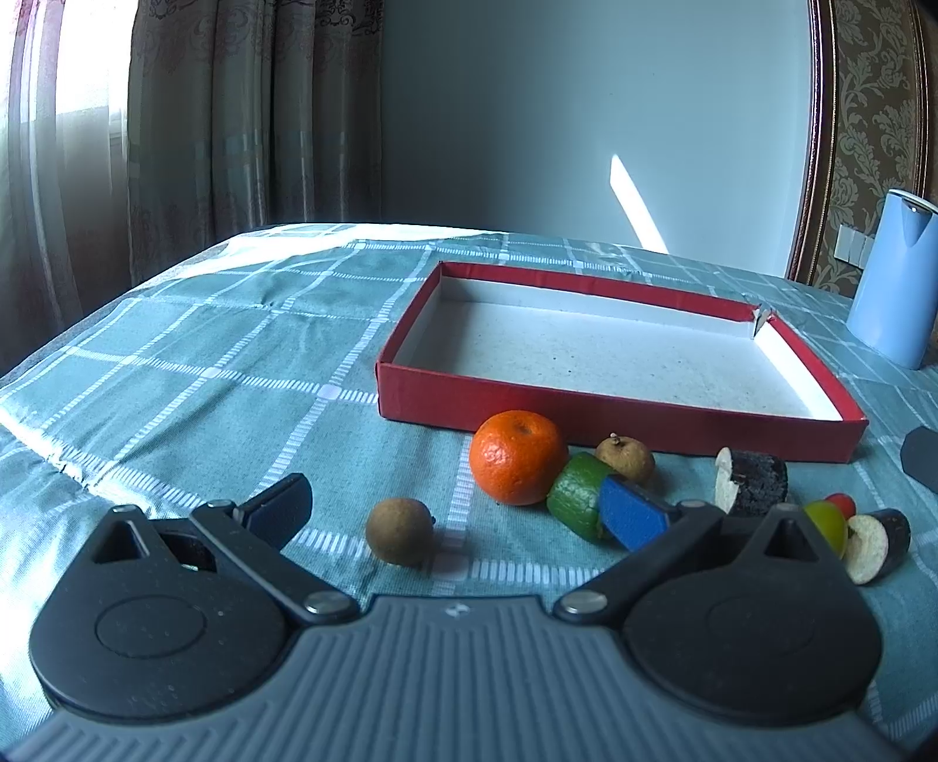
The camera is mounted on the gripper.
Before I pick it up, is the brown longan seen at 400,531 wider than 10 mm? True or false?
true
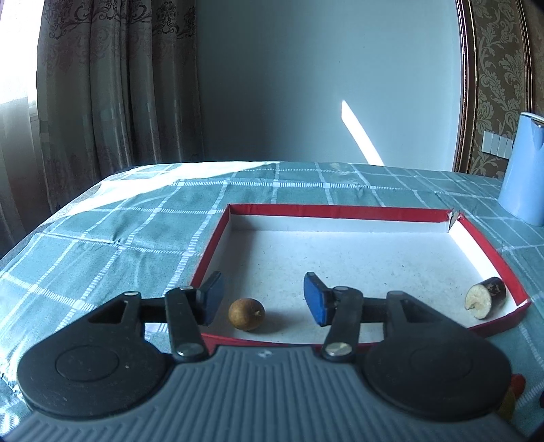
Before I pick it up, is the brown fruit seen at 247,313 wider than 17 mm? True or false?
true
